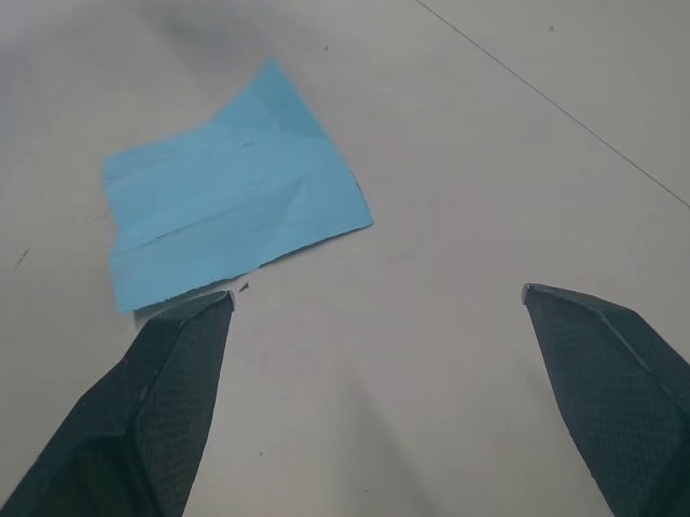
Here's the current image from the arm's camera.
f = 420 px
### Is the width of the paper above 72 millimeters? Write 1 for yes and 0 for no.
1

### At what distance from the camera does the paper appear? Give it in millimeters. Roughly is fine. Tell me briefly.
It's roughly 232 millimeters from the lens.

